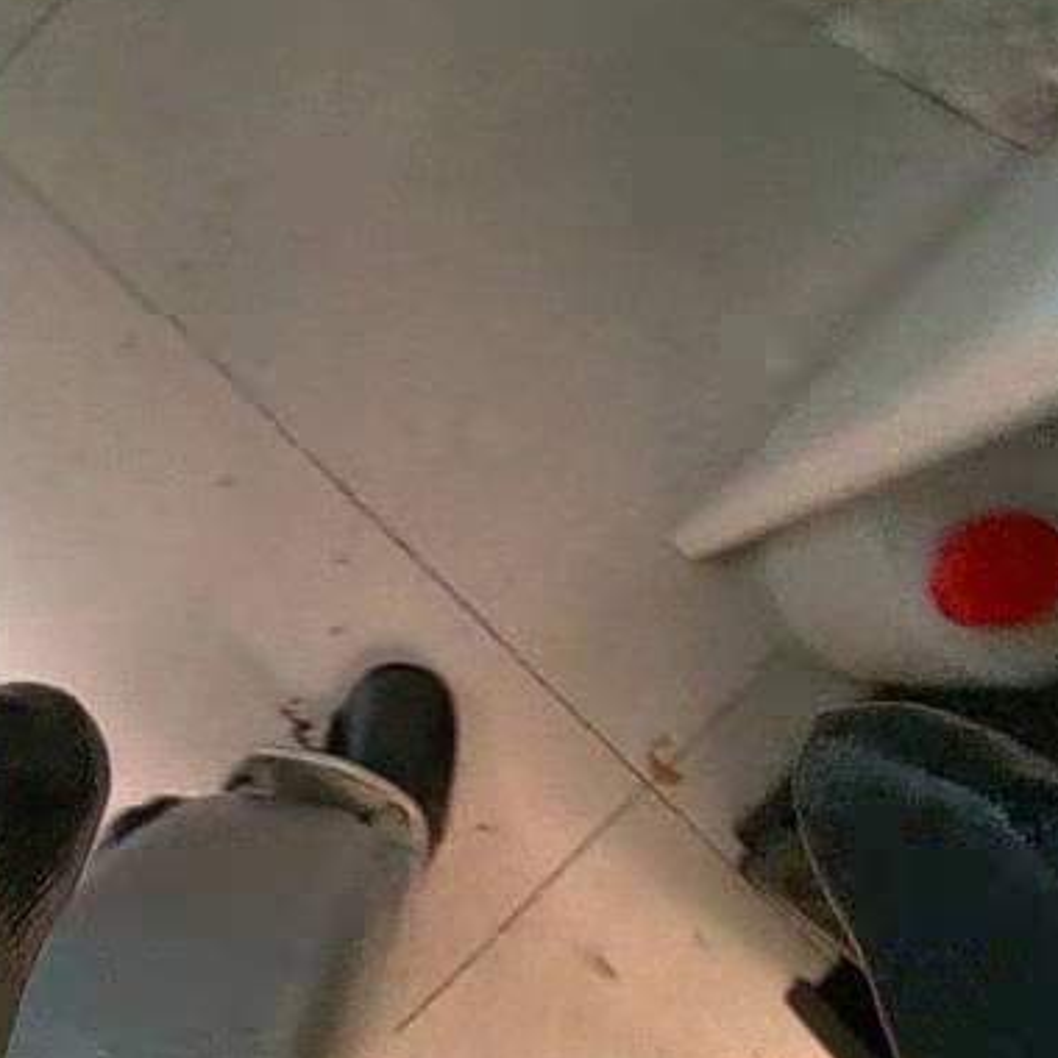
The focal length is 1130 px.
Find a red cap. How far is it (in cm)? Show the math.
Position in the image: (1000, 566)
Opposite edges: (1000, 510), (1000, 630)
Size in the image = 630 - 510 = 120 px
True size ~ 4.6 cm
Distance = focal length * true size / size in the image = 1130 * 4.6 / 120 = 43.3 cm
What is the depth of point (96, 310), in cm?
67.1
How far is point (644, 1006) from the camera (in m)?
0.64
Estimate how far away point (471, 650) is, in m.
0.65
